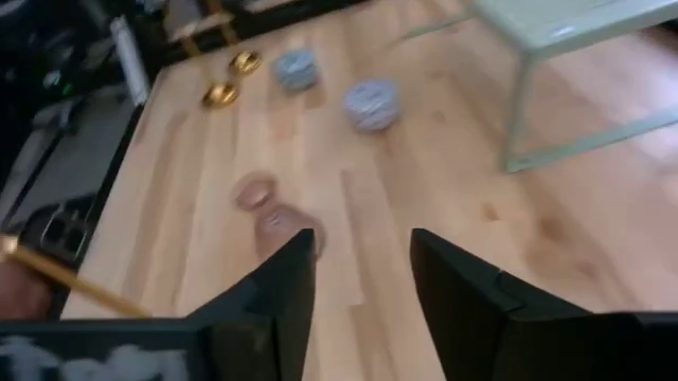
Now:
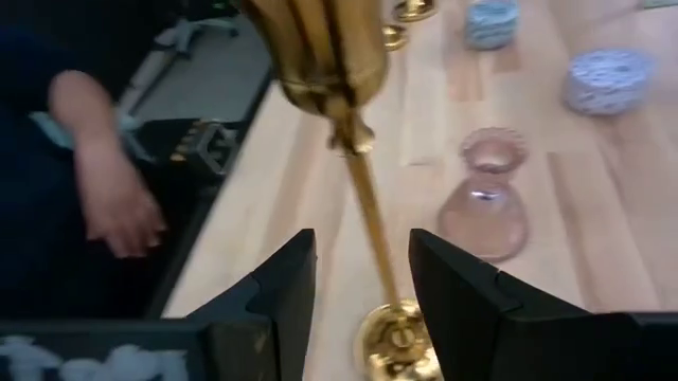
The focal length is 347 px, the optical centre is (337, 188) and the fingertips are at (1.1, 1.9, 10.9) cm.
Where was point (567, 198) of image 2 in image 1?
[352, 207]
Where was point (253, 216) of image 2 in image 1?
[109, 287]
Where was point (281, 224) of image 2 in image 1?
[134, 287]
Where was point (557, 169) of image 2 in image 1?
[347, 183]
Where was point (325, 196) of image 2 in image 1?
[169, 254]
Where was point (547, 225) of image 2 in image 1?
[338, 234]
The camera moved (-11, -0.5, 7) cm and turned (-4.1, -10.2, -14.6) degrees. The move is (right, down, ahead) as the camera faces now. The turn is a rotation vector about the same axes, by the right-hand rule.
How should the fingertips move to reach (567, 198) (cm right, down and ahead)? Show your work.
Same point in image 1: (352, 207)
Lens distortion: small
With the camera's turn undone = (352, 207) rotated by (4.1, 10.2, 14.6) degrees = (412, 194)
Parallax in x = 412 - 567 = -155 px
Pixels from centre = 412 - 337 = 75 px
Depth = (focal length * move right - pixels from centre * move ahead) / parallax = (347 * (-11) - 75 * 7) / (-155) = (-3817 - 525) / (-155) = -4342 / (-155) = 28.0 cm
Right of the camera = (x - centre x) * depth / focal length = (567 - 337) * 28.0 / 347 = 18.6 cm
Down from the camera = (y - centre y) * depth / focal length = (198 - 188) * 28.0 / 347 = 0.8 cm
From the fingertips = (right, down, depth) - fingertips = (18.6, 0.8, 28.0) - (1.1, 1.9, 10.9) = (17.5, -1.1, 17.1) cm
Between the fingers? no
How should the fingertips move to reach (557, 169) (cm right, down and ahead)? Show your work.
Same point in image 1: (347, 183)
Lens distortion: small
With the camera's turn undone = (347, 183) rotated by (4.1, 10.2, 14.6) degrees = (413, 169)
Parallax in x = 413 - 557 = -144 px
Pixels from centre = 413 - 337 = 76 px
Depth = (focal length * move right - pixels from centre * move ahead) / parallax = (347 * (-11) - 76 * 7) / (-144) = (-3817 - 532) / (-144) = -4349 / (-144) = 30.2 cm
Right of the camera ~ 19.4 cm
Down from the camera ~ -1.7 cm
From the fingertips = (right, down, depth) - fingertips = (19.4, -1.7, 30.2) - (1.1, 1.9, 10.9) = (18.3, -3.6, 19.3) cm
Between the fingers? no
